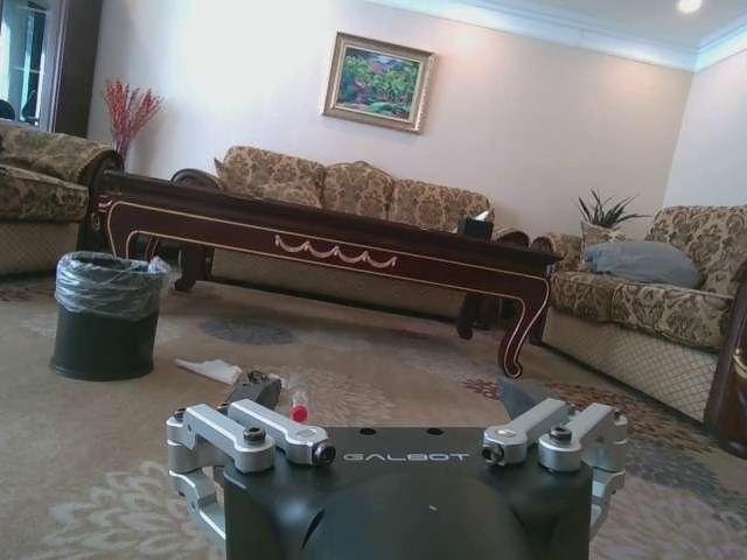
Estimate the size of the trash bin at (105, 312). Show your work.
True span: about 30.9 cm
Endpoints: (95, 380), (114, 256)
Span in the image = sqrt((114 - 95)^2 + (380 - 256)^2) = 125 px
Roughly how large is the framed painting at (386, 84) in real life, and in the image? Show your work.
True span: about 78.9 cm
Endpoints: (330, 73), (427, 93)
Span in the image = sqrt((427 - 330)^2 + (93 - 73)^2) = 99 px
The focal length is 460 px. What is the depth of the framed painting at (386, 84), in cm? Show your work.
Depth = focal length * true span / span in the image = 460 * 78.9 / 99 = 366.6 cm
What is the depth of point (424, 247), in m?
1.705
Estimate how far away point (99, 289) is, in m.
1.014
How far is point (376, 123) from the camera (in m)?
3.669
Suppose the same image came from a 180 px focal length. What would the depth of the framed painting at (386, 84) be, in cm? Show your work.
Depth = focal length * true span / span in the image = 180 * 78.9 / 99 = 143.5 cm
